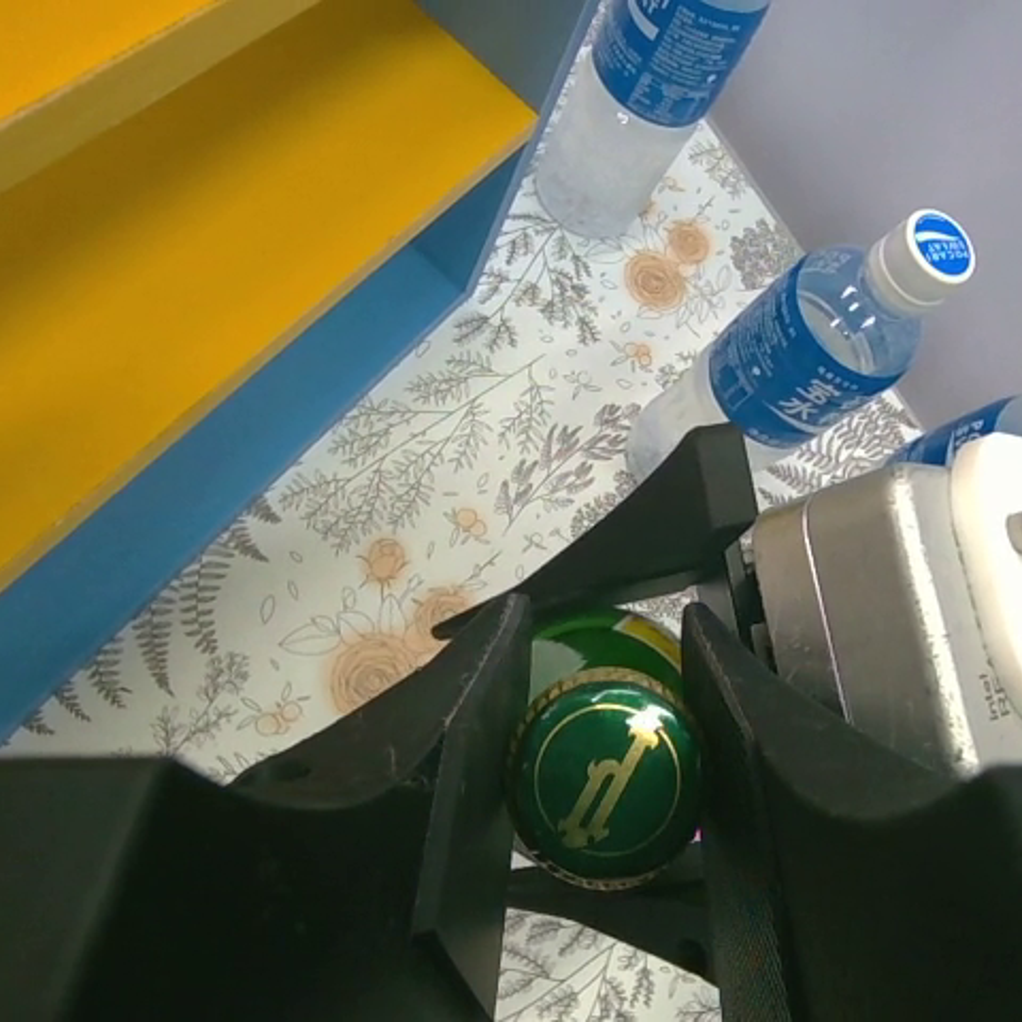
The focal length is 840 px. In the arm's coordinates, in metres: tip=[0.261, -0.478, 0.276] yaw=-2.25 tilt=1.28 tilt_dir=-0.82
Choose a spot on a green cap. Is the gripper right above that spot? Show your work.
Green cap: at (605, 761)
Where the gripper would land: (586, 628)
Error right in the image ≈ -0.014 m, after correcting for the viewing angle (in raw pixels, the point is right of the landing spot)
Error up in the image ≈ -0.027 m
Image right, in the arm's axes = (cos(yaw), sin(yaw)) = (cos(-2.25), sin(-2.25)) = (-0.628, -0.778)
Image up, in the arm's axes = (-sin(yaw), cos(yaw)) = (0.778, -0.628)
Move = error right × image right + error up × image up = -0.014 × (-0.628, -0.778) + (-0.027) × (0.778, -0.628) = (-0.012, 0.028) m
New position = tip + move = (0.261, -0.478) + (-0.012, 0.028) = (0.249, -0.450) m
Length of the move = √((-0.012)² + 0.028²) = 0.030 m
Lined up (within 0.02 m)? 0.030 ≥ 0.02, so no
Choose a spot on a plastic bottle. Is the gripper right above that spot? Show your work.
Plastic bottle: at (827, 339)
Where the gripper would land: (586, 628)
Error right in the image ≈ 0.124 m
Error up in the image ≈ 0.139 m
Image right, in the arm's axes = (cos(yaw), sin(yaw)) = (cos(-2.25), sin(-2.25)) = (-0.628, -0.778)
Image up, in the arm's axes = (-sin(yaw), cos(yaw)) = (0.778, -0.628)
Move = error right × image right + error up × image up = 0.124 × (-0.628, -0.778) + 0.139 × (0.778, -0.628) = (0.030, -0.184) m
New position = tip + move = (0.261, -0.478) + (0.030, -0.184) = (0.291, -0.662) m
Length of the move = √(0.030² + (-0.184)²) = 0.186 m
Lined up (within 0.02 m)? 0.186 ≥ 0.02, so no
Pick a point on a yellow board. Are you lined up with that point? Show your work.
Yellow board: at (122, 288)
Where the gripper would land: (586, 628)
Error right in the image ≈ -0.107 m
Error up in the image ≈ 0.112 m
Image right, in the arm's axes = (cos(yaw), sin(yaw)) = (cos(-2.25), sin(-2.25)) = (-0.628, -0.778)
Image up, in the arm's axes = (-sin(yaw), cos(yaw)) = (0.778, -0.628)
Move = error right × image right + error up × image up = -0.107 × (-0.628, -0.778) + 0.112 × (0.778, -0.628) = (0.154, 0.013) m
New position = tip + move = (0.261, -0.478) + (0.154, 0.013) = (0.415, -0.465) m
Length of the move = √(0.154² + 0.013²) = 0.155 m
Lined up (within 0.02 m)? 0.155 ≥ 0.02, so no
